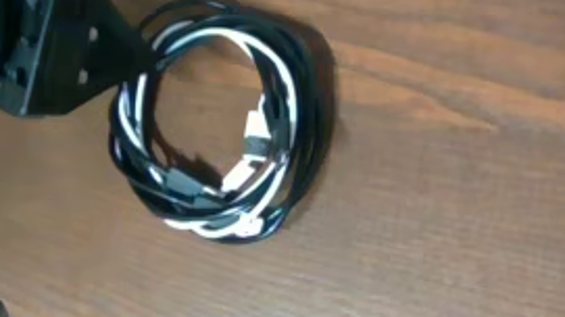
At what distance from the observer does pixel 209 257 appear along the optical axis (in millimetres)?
365

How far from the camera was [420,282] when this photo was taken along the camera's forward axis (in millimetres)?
324

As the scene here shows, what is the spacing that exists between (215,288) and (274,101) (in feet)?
0.338

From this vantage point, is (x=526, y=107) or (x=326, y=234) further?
(x=326, y=234)

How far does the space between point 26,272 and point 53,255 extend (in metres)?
0.021

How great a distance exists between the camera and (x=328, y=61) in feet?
1.196

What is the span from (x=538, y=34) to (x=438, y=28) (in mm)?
49

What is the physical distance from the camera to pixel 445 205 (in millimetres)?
327

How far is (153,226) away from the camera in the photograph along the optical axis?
38.1cm

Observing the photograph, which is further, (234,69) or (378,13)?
(234,69)

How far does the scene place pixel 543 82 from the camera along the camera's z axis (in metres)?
0.322

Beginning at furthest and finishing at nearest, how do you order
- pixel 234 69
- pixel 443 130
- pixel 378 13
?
pixel 234 69, pixel 378 13, pixel 443 130

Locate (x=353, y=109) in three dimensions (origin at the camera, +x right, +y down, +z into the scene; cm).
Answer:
(3.7, -2.6, 35.4)

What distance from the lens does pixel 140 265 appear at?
37.8cm

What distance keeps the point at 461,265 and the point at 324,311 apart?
0.231 feet

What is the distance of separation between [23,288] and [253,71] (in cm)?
18.7

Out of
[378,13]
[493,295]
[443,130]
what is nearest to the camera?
[493,295]

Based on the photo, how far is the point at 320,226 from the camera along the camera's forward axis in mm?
347

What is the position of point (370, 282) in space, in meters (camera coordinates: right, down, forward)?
(0.043, 0.060, 0.332)

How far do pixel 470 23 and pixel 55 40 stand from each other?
20.1 cm

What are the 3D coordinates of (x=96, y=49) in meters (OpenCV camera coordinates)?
(-0.085, -0.050, 0.309)

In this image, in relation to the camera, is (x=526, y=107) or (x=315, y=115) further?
(x=315, y=115)

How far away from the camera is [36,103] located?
11.45 inches
